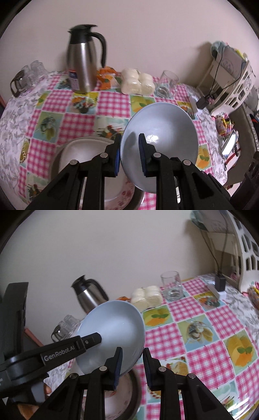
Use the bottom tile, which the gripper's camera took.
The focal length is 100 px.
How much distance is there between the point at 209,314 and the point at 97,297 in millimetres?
471

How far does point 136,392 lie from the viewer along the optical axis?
6.90 inches

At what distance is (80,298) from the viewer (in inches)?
16.11

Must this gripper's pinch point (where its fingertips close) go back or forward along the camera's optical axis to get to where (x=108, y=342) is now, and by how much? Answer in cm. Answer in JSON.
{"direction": "forward", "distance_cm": 3.4}

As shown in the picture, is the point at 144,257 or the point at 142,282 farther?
the point at 142,282

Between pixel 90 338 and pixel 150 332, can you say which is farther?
pixel 150 332

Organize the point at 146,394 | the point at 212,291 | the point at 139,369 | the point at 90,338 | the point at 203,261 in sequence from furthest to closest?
the point at 203,261 → the point at 212,291 → the point at 139,369 → the point at 146,394 → the point at 90,338

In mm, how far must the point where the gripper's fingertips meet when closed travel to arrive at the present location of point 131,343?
15

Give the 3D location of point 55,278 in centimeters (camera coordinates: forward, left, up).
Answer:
(50.6, 54.9, 33.3)

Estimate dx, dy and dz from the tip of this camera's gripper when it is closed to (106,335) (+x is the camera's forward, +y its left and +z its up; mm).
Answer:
(38, 44, 17)

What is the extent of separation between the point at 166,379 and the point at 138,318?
8.5 cm

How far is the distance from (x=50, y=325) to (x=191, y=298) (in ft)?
4.01

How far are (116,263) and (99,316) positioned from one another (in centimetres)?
45.1

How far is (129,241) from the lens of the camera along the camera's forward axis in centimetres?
39.3

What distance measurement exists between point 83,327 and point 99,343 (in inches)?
1.60

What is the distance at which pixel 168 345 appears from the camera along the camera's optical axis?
0.28m

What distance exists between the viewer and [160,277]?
520 millimetres

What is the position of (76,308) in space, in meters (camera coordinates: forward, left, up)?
(0.675, 0.418, 0.118)

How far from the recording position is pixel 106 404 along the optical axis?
0.19m

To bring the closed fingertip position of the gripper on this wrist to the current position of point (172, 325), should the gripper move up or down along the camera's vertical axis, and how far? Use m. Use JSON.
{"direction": "up", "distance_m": 0.029}

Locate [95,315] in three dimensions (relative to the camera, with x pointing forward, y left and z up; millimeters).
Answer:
(164, 61, 15)

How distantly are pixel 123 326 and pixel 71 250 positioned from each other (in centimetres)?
62.0

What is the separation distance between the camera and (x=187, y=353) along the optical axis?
0.778 ft

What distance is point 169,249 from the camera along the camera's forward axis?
1.316ft

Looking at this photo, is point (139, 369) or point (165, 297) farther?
point (165, 297)

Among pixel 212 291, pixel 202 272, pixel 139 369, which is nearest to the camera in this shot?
pixel 139 369

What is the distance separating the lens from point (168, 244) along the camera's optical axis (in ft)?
1.26
